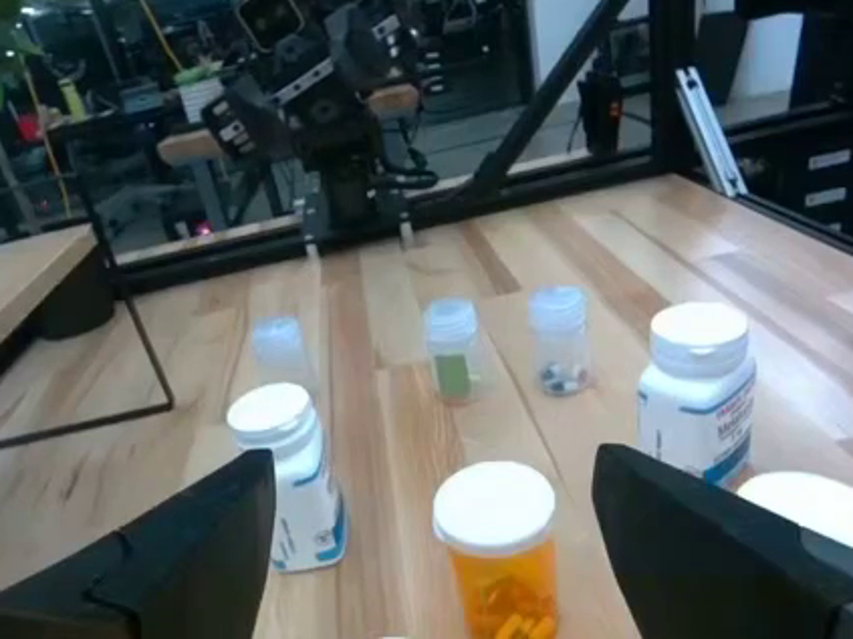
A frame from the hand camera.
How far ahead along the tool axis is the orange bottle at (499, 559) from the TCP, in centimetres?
About 9.3 cm, forward only.
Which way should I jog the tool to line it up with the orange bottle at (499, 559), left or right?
Right.
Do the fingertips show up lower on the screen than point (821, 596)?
No.
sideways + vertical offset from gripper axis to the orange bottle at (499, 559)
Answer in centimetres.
It's 3.3 cm right and 8.5 cm down in the gripper's frame.
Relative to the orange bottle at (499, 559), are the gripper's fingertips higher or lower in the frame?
The gripper's fingertips are higher in the frame.
